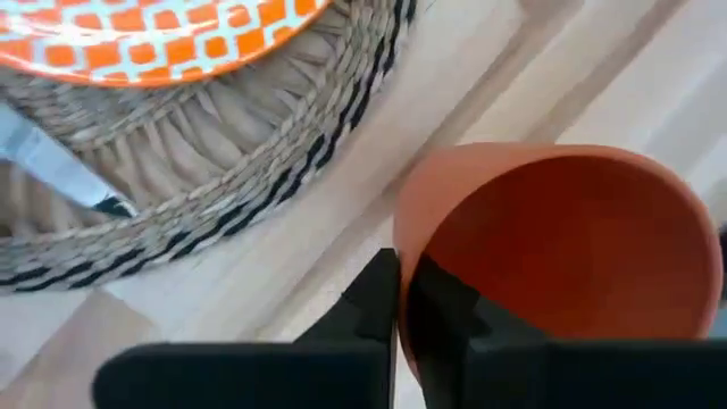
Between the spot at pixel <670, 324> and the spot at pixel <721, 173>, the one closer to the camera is the spot at pixel <670, 324>.
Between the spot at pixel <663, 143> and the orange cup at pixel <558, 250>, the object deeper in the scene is the spot at pixel <663, 143>.
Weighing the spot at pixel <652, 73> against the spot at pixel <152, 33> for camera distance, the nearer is the spot at pixel <152, 33>.
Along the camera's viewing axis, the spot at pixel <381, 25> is 7.6 inches out.
